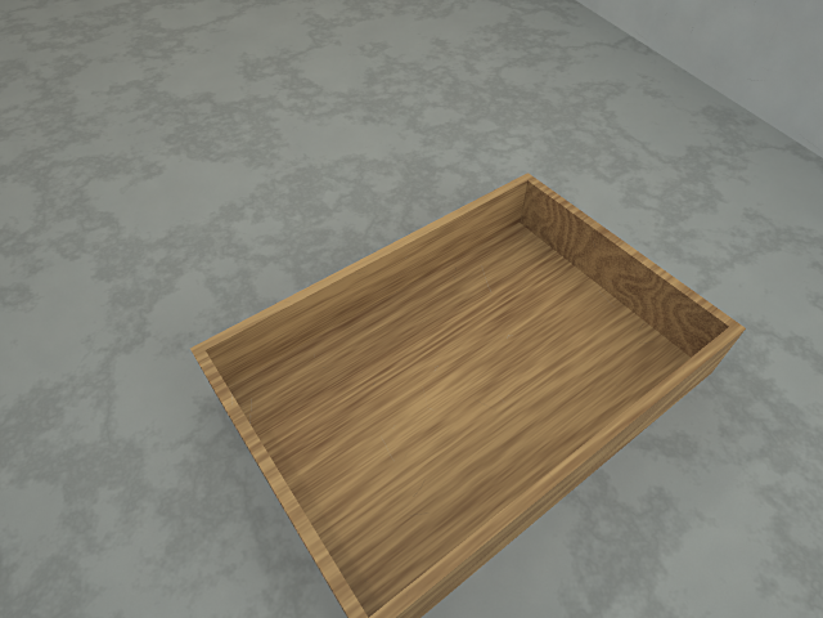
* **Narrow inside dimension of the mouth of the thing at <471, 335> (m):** 0.16
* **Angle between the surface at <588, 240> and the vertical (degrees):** 0
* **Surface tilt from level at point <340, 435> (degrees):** 0
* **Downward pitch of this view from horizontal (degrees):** 51
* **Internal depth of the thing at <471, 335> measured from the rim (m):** 0.04
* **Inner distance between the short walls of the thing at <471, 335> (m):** 0.24
